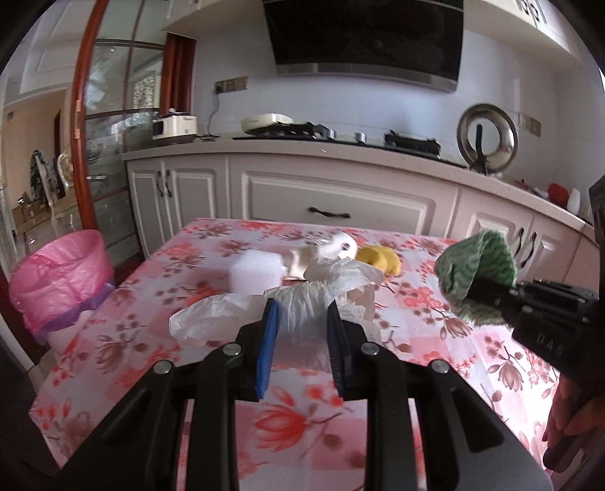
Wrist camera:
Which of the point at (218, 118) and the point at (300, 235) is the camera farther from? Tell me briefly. the point at (218, 118)
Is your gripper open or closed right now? Open, with the fingers apart.
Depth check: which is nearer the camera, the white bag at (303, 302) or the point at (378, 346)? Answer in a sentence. I'd say the point at (378, 346).
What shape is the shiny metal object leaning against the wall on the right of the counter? It is round, like a disc or ring.
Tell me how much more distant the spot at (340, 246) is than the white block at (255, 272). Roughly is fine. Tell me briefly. By about 64 millimetres.
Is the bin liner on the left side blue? No, it's pink.
